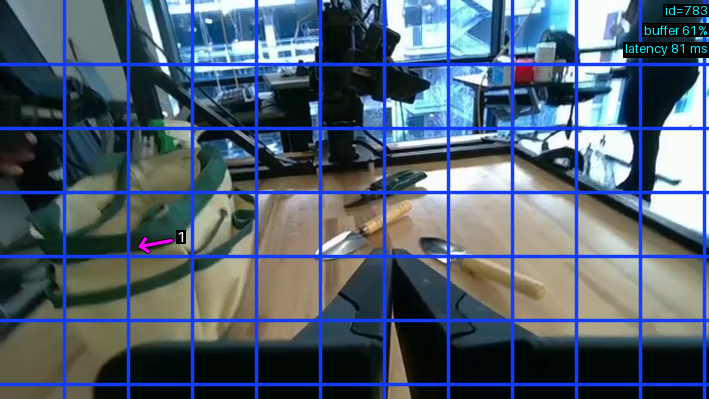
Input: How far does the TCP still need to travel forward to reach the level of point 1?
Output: 11.1 centimeters
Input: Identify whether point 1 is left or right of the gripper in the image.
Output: left
